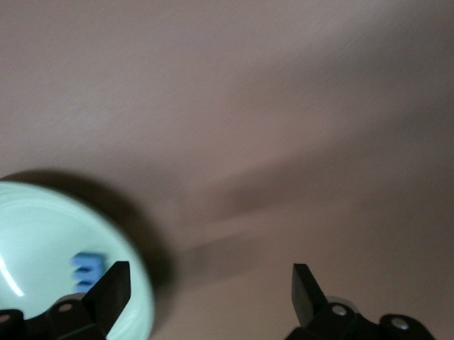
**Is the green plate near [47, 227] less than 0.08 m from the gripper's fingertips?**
no

